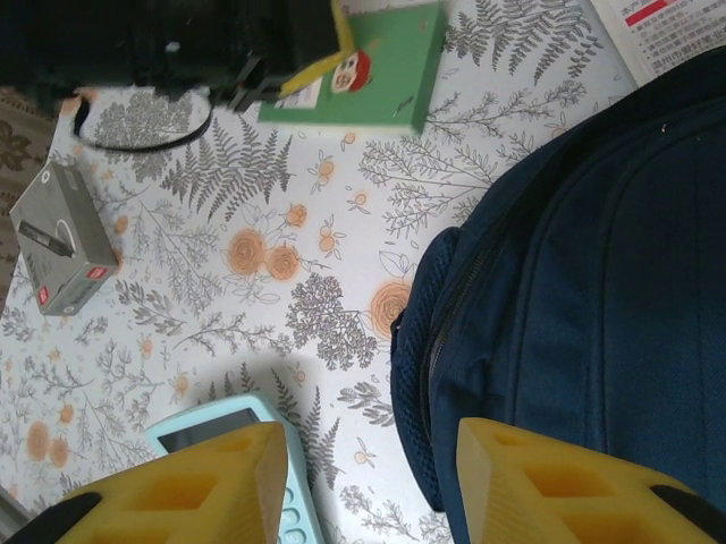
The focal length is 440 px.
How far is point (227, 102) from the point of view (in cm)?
31.0

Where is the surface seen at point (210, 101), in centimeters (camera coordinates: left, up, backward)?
(11.4, 12.4, -32.0)

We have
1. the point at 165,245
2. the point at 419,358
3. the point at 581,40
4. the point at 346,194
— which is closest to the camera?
the point at 419,358

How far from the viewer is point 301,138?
14.45 inches

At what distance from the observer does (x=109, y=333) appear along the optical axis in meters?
0.44

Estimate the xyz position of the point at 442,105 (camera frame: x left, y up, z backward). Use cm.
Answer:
(-5.4, 11.8, -31.4)

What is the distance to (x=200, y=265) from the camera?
0.40 metres

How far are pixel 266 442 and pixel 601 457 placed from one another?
5.7 cm

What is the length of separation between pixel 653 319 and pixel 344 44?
0.852 ft

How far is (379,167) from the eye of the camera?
330 mm

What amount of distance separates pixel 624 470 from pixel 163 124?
0.49 m

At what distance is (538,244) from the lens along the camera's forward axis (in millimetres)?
194

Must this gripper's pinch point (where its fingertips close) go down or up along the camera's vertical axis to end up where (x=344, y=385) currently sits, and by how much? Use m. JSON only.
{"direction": "down", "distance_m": 0.046}

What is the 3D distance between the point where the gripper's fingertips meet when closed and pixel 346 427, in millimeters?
232

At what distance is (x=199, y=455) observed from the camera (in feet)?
0.24

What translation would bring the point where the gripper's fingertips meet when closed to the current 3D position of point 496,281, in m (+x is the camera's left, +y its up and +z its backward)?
(-0.060, 0.031, -0.115)

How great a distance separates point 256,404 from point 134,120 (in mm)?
352

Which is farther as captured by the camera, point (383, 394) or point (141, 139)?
point (141, 139)

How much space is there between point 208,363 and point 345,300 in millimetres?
142

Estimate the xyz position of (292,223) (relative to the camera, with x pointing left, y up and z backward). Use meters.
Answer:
(0.060, 0.039, -0.359)

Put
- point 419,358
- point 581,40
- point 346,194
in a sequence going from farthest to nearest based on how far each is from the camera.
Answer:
point 346,194 → point 581,40 → point 419,358

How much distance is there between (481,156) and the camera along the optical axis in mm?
296

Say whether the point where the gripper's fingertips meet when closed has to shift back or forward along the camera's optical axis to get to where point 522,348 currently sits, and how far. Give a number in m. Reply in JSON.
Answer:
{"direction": "forward", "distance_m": 0.098}

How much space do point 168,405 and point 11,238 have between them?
15.75 inches

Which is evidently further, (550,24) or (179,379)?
(179,379)

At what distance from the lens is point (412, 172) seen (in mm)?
318
